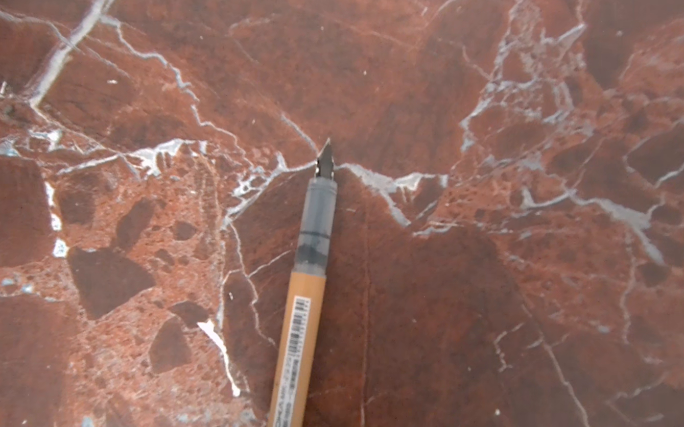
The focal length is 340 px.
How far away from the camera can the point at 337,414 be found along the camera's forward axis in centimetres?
11.1

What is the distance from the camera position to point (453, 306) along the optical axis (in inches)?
4.69

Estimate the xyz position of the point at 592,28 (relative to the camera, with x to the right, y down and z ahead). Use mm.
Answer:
(95, -65, 142)

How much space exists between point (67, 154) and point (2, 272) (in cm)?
4.6

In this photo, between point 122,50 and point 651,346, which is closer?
point 651,346

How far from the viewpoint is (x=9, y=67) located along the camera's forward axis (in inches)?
5.36

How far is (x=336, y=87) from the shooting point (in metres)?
0.136

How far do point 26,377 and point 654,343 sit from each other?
0.711ft

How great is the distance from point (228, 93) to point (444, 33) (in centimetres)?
8.6

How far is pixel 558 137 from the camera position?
0.435 feet

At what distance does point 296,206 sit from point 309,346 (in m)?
0.047

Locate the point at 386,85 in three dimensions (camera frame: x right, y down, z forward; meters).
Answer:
(0.016, -0.044, 0.136)

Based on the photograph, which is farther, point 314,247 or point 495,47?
point 495,47

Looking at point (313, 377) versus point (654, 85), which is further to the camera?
point (654, 85)

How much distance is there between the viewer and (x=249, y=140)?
0.131 meters

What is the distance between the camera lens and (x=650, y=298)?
121 mm

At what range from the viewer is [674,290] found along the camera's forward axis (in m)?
0.122

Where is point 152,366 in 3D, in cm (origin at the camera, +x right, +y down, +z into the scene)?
(-6.6, 5.0, 11.3)

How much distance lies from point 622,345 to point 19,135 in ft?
0.755

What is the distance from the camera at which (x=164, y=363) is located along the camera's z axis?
0.371ft

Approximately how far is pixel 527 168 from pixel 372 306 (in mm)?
74
